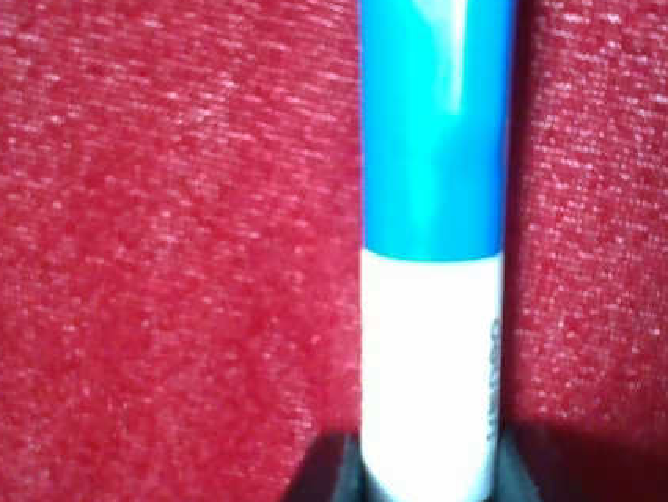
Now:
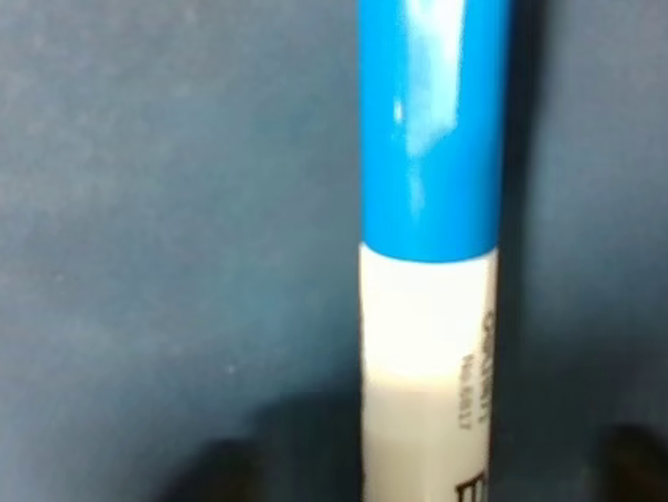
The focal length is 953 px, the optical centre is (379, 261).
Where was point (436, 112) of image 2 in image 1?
moved
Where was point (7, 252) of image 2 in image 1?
out of view
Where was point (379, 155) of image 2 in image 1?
moved
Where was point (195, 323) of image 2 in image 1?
out of view
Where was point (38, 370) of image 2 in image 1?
out of view
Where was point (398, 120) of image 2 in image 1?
moved
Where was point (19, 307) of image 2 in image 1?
out of view
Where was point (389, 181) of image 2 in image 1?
moved
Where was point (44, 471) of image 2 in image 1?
out of view
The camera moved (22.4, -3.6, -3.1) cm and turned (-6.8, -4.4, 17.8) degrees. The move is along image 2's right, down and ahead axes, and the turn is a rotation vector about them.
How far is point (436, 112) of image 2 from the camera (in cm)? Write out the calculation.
Match in image 1: it moved, so can't triangulate
Estimated depth ~ 9.3 cm
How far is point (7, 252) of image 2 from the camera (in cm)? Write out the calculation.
Match in image 1: out of view, so can't triangulate
Estimated depth ~ 12.0 cm
